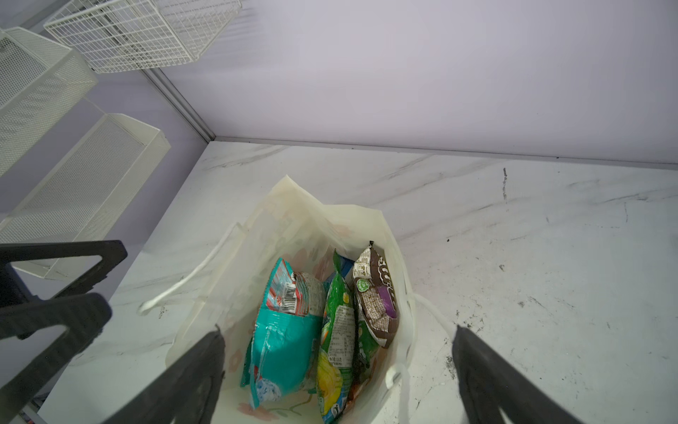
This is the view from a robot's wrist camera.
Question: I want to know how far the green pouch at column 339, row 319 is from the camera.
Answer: 267 mm

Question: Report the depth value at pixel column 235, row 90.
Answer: 617 mm

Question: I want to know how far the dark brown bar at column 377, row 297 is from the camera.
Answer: 267 mm

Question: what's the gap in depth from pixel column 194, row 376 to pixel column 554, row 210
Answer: 349 mm

